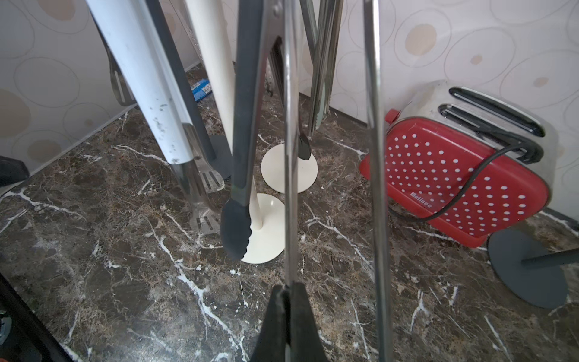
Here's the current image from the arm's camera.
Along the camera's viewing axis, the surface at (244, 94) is 0.12m out.
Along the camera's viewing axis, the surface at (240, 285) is 0.37m out.
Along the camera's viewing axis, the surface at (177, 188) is 0.46m out.
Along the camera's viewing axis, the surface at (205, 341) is 0.32m out.
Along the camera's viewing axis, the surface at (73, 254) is 0.38m out.
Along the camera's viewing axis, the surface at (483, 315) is 0.36m out.
